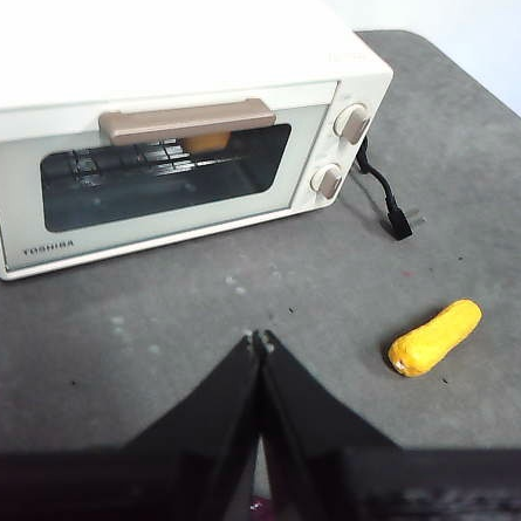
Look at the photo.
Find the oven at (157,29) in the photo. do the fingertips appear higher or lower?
lower
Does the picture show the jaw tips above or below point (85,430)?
above
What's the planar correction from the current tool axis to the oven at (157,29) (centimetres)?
8.4 centimeters to the left, 8.0 centimeters up
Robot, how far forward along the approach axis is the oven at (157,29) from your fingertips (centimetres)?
roughly 36.3 centimeters
